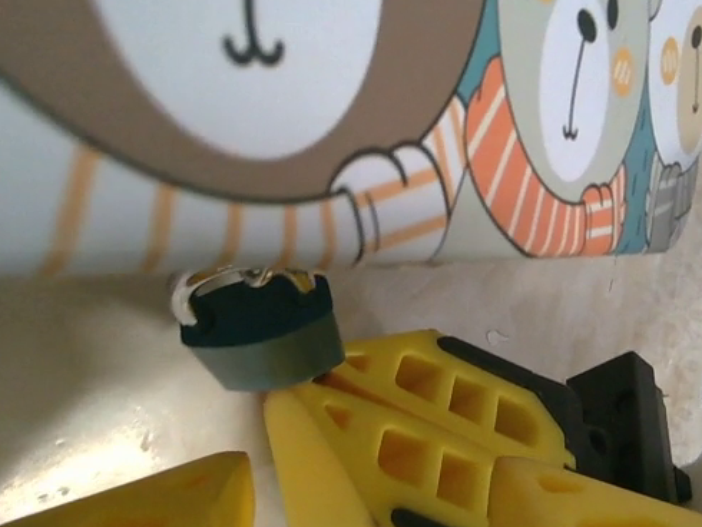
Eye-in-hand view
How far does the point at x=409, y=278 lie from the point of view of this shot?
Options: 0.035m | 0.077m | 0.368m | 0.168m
0.168m
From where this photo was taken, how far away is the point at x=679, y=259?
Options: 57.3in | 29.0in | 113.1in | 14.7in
14.7in
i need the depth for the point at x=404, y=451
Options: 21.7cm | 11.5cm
11.5cm
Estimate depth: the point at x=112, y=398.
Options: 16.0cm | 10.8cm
10.8cm
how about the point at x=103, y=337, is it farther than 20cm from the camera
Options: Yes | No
No
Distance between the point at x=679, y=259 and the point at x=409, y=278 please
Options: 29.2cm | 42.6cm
29.2cm
